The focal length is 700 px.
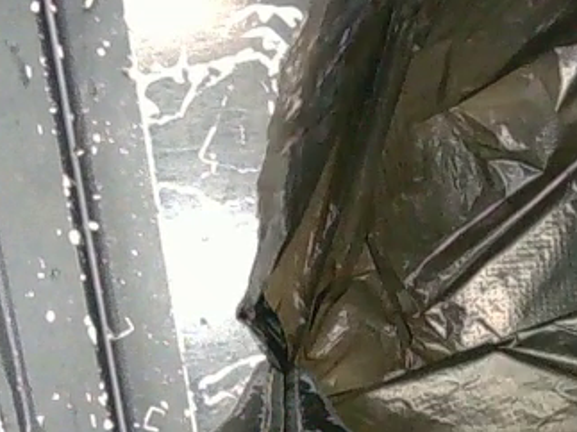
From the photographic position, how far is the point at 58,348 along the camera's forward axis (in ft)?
1.181

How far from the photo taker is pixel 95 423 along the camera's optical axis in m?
0.361

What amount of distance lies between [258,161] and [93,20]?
0.107 m

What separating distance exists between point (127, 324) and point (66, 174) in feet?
0.270

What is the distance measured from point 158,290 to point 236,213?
0.058 m

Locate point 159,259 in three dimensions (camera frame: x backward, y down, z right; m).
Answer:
(-0.359, 0.023, -0.066)

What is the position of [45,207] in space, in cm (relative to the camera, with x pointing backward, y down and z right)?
(-35.7, -0.4, -12.3)

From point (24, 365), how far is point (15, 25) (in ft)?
0.561

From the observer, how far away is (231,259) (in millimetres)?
356

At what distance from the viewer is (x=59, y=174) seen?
14.05 inches

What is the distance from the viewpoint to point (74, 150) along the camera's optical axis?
0.359m

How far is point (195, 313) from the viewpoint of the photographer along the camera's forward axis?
357mm

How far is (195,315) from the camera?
0.357m

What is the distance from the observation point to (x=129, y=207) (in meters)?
0.359

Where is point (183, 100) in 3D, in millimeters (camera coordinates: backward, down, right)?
(-355, -56, -52)

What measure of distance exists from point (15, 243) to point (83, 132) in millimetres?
66

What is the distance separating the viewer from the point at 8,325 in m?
0.359
